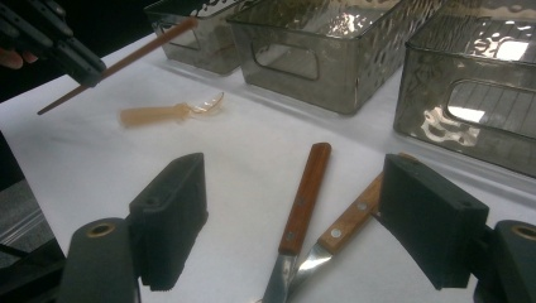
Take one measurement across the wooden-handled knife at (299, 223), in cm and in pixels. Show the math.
Real size ≈ 1.3 cm
Endpoints: (288, 220), (307, 226)
Size in pixels = √((307 − 288)² + (226 − 220)²) = 20 px
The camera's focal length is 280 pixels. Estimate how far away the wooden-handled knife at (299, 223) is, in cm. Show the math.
Depth = focal length × real size ÷ size in pixels = 280 × 1.3 ÷ 20 = 18.2 cm
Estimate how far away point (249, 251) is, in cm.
18.3
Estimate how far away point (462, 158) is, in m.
0.204
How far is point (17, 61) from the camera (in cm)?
23.7
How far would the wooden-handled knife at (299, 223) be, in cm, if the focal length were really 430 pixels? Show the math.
Depth = focal length × real size ÷ size in pixels = 430 × 1.3 ÷ 20 = 27.9 cm
